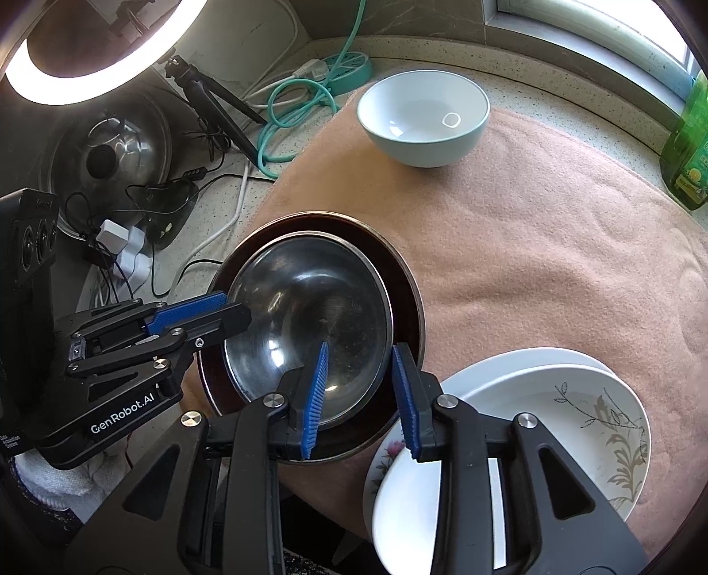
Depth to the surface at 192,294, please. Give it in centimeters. About 31.2 centimeters.
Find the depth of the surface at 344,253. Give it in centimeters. About 14.6 centimeters.
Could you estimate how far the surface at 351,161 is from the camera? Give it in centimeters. About 25.3 centimeters.
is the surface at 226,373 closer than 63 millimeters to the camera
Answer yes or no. No.
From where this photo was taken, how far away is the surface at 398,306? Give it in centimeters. About 13.2 centimeters.
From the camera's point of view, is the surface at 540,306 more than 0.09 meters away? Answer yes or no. Yes.
